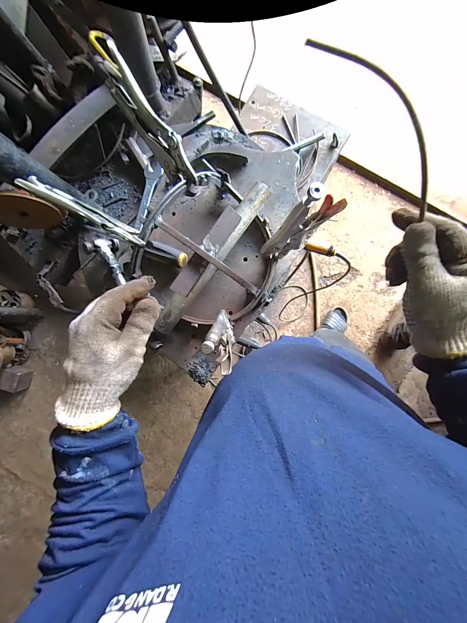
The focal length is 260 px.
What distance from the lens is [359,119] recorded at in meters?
1.352

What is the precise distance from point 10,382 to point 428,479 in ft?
5.521

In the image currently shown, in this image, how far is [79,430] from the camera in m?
0.258

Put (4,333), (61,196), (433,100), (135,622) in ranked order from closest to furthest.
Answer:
1. (135,622)
2. (61,196)
3. (4,333)
4. (433,100)

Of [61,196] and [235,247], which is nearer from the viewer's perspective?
[61,196]

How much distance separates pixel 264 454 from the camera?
0.731 feet

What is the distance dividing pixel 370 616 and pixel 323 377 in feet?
0.553

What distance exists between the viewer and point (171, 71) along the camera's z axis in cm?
53.9

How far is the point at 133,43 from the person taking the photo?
425 mm

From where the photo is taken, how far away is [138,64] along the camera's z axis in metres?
0.447

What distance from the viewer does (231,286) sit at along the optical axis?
462 millimetres

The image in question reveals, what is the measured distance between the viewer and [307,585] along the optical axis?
141mm

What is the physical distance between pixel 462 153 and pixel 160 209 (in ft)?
6.004

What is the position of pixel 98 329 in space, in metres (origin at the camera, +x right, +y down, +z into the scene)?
(-0.137, 0.018, 0.268)

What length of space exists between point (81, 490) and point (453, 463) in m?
0.327

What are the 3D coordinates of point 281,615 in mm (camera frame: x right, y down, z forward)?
(24, 153, 133)

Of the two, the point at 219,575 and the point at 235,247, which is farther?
the point at 235,247

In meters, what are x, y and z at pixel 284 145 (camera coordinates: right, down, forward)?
(0.152, -0.494, 0.786)

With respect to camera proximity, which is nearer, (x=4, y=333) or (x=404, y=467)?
(x=404, y=467)

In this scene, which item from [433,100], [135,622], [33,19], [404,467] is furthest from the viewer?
[433,100]

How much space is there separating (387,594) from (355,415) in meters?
0.114

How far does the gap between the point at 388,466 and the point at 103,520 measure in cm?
27.8

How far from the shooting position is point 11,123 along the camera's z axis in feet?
1.686
